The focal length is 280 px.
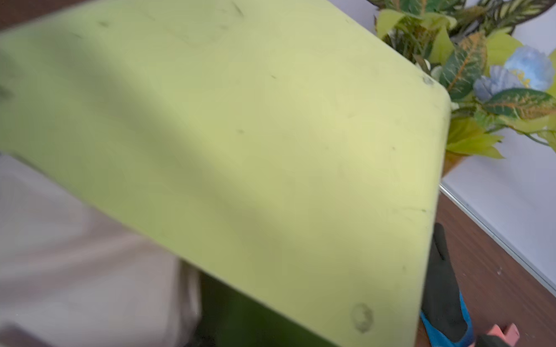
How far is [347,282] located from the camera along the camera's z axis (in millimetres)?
112

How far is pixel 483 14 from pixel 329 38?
28.3cm

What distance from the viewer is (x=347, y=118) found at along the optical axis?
0.554 ft

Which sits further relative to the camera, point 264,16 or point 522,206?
point 522,206

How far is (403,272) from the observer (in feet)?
0.398

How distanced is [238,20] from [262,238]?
0.445ft

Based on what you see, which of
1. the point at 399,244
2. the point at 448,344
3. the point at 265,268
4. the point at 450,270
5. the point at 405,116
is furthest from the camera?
the point at 450,270

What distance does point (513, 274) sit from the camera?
45.4 centimetres

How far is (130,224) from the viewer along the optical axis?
0.352 feet

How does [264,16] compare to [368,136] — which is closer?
[368,136]

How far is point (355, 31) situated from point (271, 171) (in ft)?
0.507

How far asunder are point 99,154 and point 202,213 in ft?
0.136

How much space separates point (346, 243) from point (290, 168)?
0.043m

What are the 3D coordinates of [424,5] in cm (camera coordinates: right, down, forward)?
(17.8, -19.0, 32.2)

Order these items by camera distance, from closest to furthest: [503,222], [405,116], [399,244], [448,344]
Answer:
[399,244]
[405,116]
[448,344]
[503,222]

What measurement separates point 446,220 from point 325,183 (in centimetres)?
47.9

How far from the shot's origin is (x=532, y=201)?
403mm

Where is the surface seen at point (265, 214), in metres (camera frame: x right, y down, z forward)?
(-0.004, 0.016, 0.121)

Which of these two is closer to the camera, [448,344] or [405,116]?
[405,116]

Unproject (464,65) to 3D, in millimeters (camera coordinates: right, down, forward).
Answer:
(206, -112, 282)

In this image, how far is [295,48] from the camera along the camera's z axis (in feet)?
0.624

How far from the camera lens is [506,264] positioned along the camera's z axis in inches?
18.24

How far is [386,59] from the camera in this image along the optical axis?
0.720 feet
